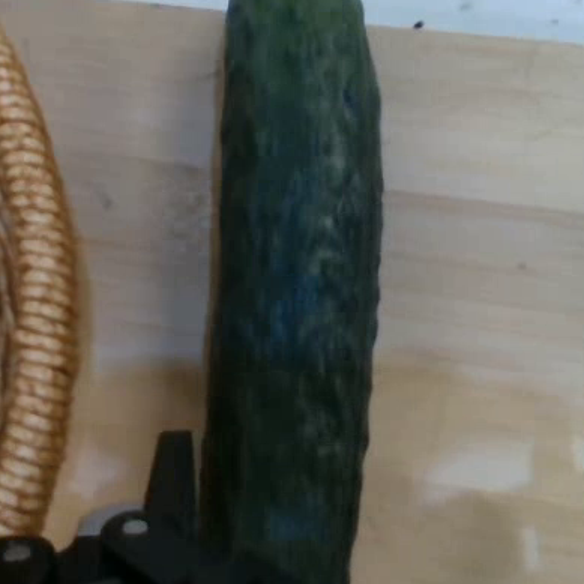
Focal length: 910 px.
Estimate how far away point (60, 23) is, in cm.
26.2
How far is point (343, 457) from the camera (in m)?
0.184
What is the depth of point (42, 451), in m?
0.164
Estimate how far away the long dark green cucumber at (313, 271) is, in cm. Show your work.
True size ≈ 3.5 cm
Opposite edges: (218, 266), (379, 275)
Size in the image = √((379 - 218)² + (275 - 266)²) = 161 px
Depth = focal length × true size / size in the image = 910 × 3.5 / 161 = 19.8 cm
